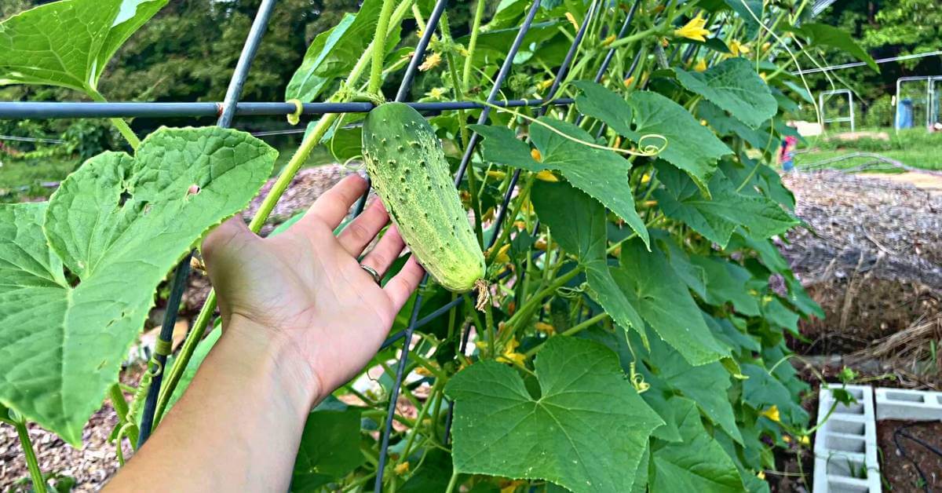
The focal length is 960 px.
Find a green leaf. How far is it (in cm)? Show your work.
Position in the image: (570, 164)
Edge pixels: (472, 126), (644, 222)
Span in the image = √((644 - 472)² + (222 - 126)²) = 197 px
Actual span ≈ 14.1 cm
Depth = focal length · actual span / span in the image = 960 · 14.1 / 197 = 68.7 cm
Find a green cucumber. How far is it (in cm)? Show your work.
Position in the image: (421, 195)
Edge pixels: (377, 107), (468, 290)
Span in the image = √((468 - 377)² + (290 - 107)²) = 204 px
Actual span ≈ 13.0 cm
Depth = focal length · actual span / span in the image = 960 · 13.0 / 204 = 61.2 cm
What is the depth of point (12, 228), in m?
0.493
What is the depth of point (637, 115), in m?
0.838
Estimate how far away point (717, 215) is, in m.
0.913
